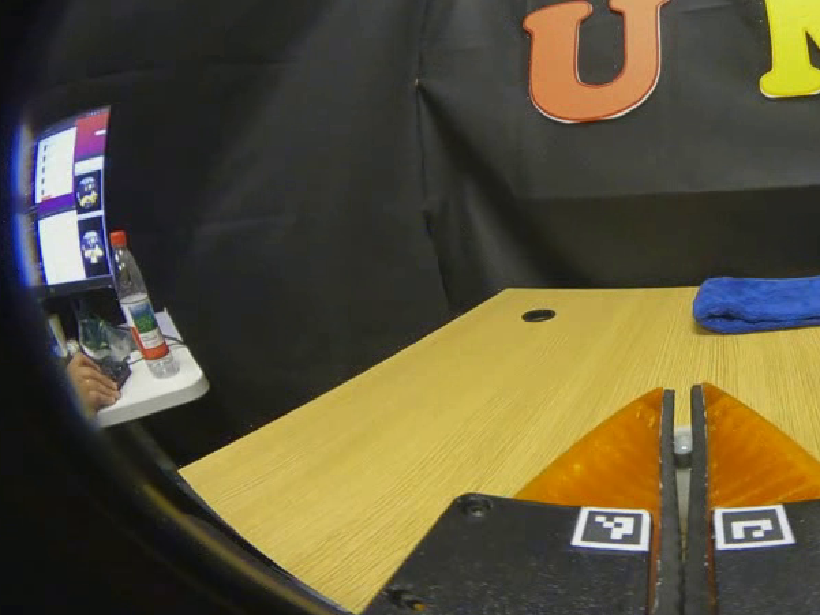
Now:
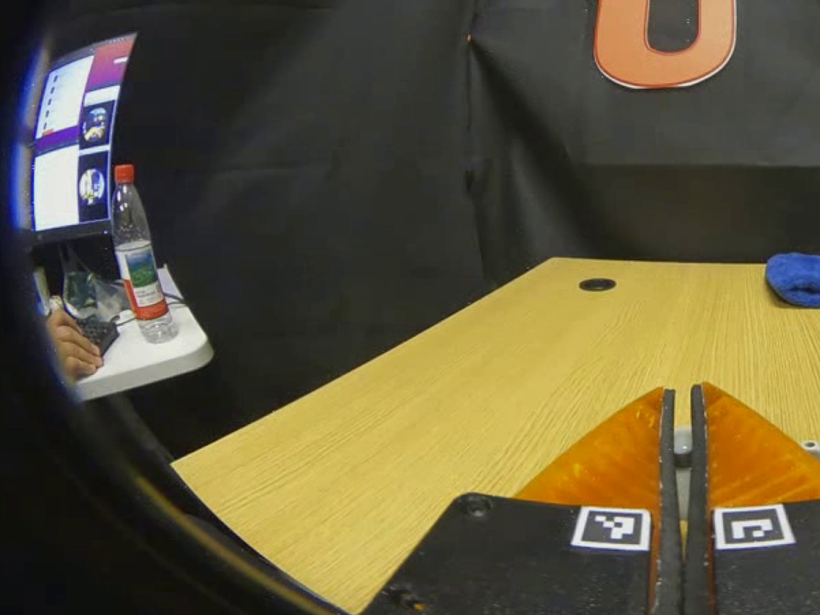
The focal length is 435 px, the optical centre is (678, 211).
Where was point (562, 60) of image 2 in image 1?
[501, 99]
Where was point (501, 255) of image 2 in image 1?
[462, 289]
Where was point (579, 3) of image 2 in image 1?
[514, 39]
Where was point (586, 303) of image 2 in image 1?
[527, 333]
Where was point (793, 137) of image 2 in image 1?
[720, 160]
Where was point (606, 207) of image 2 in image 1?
[553, 240]
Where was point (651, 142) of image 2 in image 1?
[586, 174]
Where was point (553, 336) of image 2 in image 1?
[484, 368]
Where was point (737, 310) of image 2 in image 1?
[658, 339]
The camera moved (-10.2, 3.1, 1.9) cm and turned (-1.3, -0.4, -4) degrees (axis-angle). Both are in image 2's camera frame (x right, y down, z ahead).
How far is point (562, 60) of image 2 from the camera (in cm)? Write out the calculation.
In image 1: (501, 99)
Lens distortion: too large to triangulate
Depth ≈ 74.9 cm
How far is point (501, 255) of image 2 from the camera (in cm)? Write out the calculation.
In image 1: (462, 289)
Lens distortion: too large to triangulate
Depth ≈ 81.8 cm
